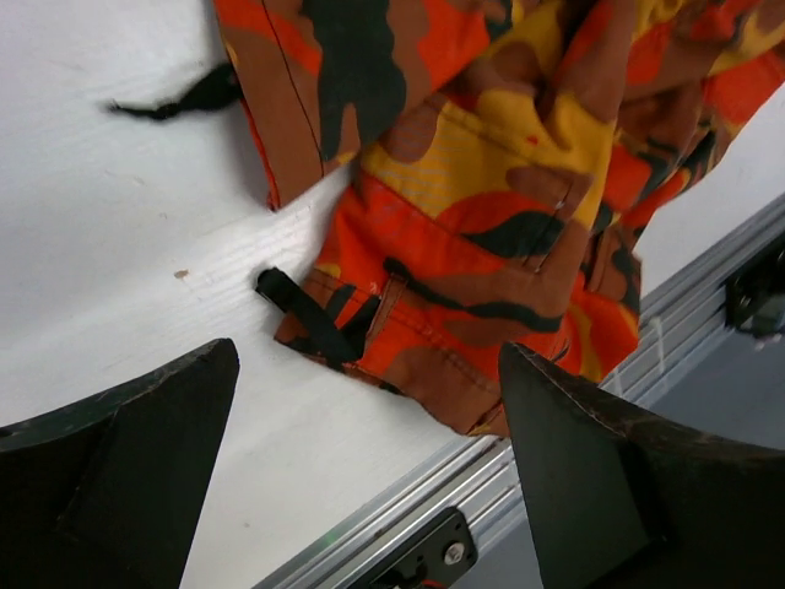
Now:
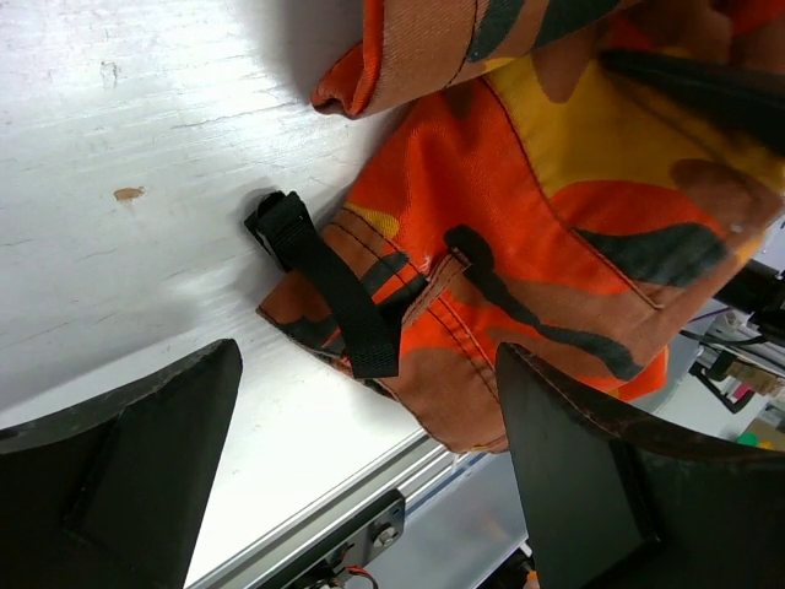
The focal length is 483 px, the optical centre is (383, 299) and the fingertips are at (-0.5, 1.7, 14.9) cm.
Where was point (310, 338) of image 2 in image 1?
[307, 348]
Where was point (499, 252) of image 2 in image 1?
[410, 265]
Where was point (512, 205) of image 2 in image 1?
[407, 233]
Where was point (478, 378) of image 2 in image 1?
[449, 362]
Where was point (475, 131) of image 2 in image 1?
[366, 200]
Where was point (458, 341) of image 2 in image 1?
[427, 337]
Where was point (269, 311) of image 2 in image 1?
[279, 337]
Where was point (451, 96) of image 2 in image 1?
[356, 184]
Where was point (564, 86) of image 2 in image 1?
[416, 150]
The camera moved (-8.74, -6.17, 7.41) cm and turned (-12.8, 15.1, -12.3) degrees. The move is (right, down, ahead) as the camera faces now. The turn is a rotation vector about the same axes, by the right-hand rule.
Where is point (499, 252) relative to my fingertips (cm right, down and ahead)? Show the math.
Same point in image 1: (410, 265)
Lens distortion: small
Corrected for the turn = (410, 265) rotated by (12.8, -15.1, 12.3) degrees = (299, 144)
Shift in x = 299 - 499 = -200 px
Pixels from centre = 299 - 383 = -84 px
Depth = (focal length * move right - pixels from centre * move ahead) / shift = (483 * (-8.74) - (-84) * 7.41) / (-200) = (-4221.42 - (-622.44)) / (-200) = -3598.98 / (-200) = 18.0 cm
Right of the camera = (x - centre x) * depth / focal length = (499 - 383) * 18.0 / 483 = 4.3 cm
Down from the camera = (y - centre y) * depth / focal length = (252 - 299) * 18.0 / 483 = -1.8 cm
Offset = (right, down, depth) - fingertips = (4.3, -1.8, 18.0) - (-0.5, 1.7, 14.9) = (4.8, -3.5, 3.1) cm
Would closing now pinch that exact spot? no
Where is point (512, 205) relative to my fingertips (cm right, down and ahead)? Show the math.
Same point in image 1: (407, 233)
Lens distortion: small
Corrected for the turn = (407, 233) rotated by (12.8, -15.1, 12.3) degrees = (303, 109)
Shift in x = 303 - 512 = -209 px
Pixels from centre = 303 - 383 = -80 px
Depth = (focal length * move right - pixels from centre * move ahead) / shift = (483 * (-8.74) - (-80) * 7.41) / (-209) = (-4221.42 - (-592.8)) / (-209) = -3628.62 / (-209) = 17.4 cm
Right of the camera = (x - centre x) * depth / focal length = (512 - 383) * 17.4 / 483 = 4.6 cm
Down from the camera = (y - centre y) * depth / focal length = (205 - 299) * 17.4 / 483 = -3.4 cm
Offset = (right, down, depth) - fingertips = (4.6, -3.4, 17.4) - (-0.5, 1.7, 14.9) = (5.1, -5.1, 2.5) cm
Would closing now pinch that exact spot? no
